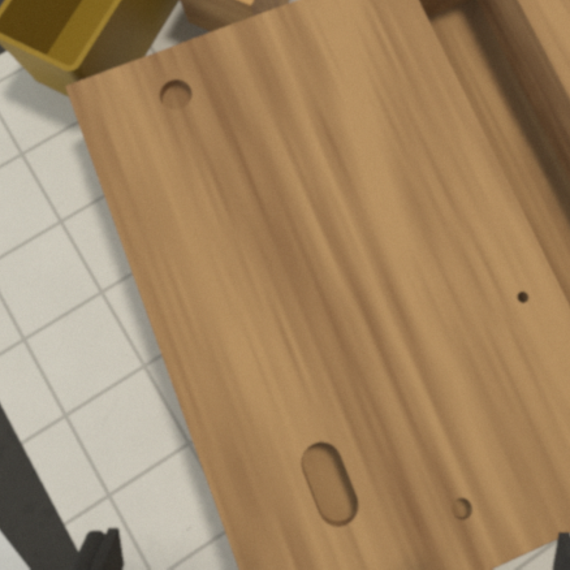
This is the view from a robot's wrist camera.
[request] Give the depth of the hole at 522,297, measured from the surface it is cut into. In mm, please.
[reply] 6
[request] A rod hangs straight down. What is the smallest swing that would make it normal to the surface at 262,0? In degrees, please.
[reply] 89
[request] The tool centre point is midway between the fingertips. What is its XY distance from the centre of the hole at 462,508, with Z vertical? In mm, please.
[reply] 41
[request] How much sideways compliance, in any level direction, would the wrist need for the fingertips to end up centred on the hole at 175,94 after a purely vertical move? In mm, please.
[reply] 152
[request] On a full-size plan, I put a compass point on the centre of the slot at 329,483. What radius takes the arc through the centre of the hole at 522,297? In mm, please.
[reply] 91
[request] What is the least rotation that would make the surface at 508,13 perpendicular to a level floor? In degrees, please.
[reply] 0
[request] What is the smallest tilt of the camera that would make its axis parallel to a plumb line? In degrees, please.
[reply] 10
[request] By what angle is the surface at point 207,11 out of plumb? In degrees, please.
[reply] 0
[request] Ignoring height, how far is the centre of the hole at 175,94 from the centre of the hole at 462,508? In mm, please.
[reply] 177
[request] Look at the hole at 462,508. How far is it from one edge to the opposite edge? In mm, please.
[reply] 7
